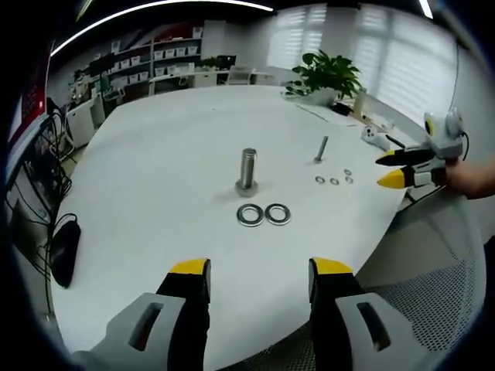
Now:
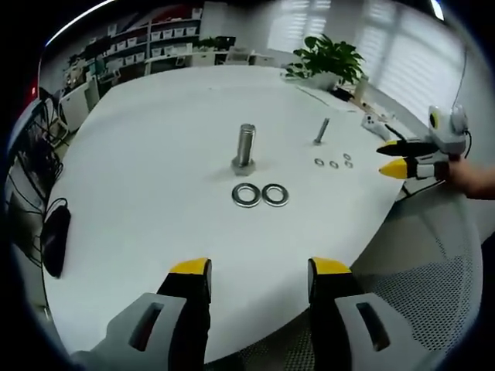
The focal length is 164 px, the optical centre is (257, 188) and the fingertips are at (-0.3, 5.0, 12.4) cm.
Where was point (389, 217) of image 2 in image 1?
[390, 229]
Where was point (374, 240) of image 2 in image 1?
[376, 253]
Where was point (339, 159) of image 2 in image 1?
[340, 175]
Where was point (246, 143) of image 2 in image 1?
[248, 167]
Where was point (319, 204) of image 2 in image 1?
[320, 221]
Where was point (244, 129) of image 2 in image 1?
[245, 154]
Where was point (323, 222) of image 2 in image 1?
[324, 237]
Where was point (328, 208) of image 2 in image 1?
[329, 224]
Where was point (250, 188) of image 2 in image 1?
[254, 208]
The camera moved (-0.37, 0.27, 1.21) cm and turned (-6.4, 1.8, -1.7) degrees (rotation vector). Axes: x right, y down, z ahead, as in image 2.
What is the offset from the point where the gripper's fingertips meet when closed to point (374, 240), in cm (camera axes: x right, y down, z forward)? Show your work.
In image 1: (376, 253)
Lens distortion: too large to triangulate
Depth by eye ≈ 18.8 cm
Right of the camera ≈ 17.4 cm
Down from the camera ≈ 7.8 cm
From the fingertips = (right, down, depth) - fingertips = (17.4, 7.8, 18.8) - (-0.3, 5.0, 12.4) = (17.7, 2.8, 6.4) cm
If I closed now, would that point be between the fingertips? no
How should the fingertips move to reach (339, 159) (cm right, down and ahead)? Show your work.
In image 1: (340, 175)
Lens distortion: small
With the camera's turn undone = (340, 175) rotated by (6.4, -1.8, 1.7) degrees = (335, 159)
Shift in x = 335 - 339 = -4 px, too small to triangulate
Depth by eye ≈ 30.0 cm
Right of the camera ≈ 16.7 cm
Down from the camera ≈ -5.8 cm
From the fingertips = (right, down, depth) - fingertips = (16.7, -5.8, 30.0) - (-0.3, 5.0, 12.4) = (17.0, -10.8, 17.6) cm
If I closed now, would that point be between the fingertips? no
